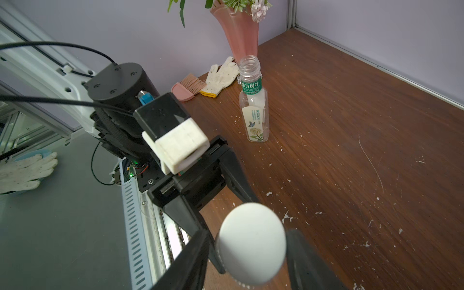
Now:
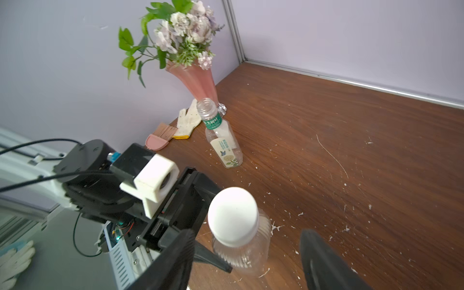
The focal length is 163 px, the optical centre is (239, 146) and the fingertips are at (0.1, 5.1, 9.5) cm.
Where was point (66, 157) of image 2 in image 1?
[96, 76]
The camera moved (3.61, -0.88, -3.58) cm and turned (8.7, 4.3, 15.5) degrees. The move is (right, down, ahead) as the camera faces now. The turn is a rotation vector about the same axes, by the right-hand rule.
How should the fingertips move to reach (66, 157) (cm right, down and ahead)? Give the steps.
Match in image 1: (96, 76)
Lens distortion: small, but non-square pixels can throw off triangulation
Depth: about 21.7 cm
Right of the camera: about -23.3 cm
Down from the camera: about 1.4 cm
From the fingertips = (right, down, depth) - fingertips = (-23.3, 1.4, 21.7) - (0.1, 5.1, 9.5) = (-23.4, -3.7, 12.2) cm
Would closing now pinch that exact spot? no
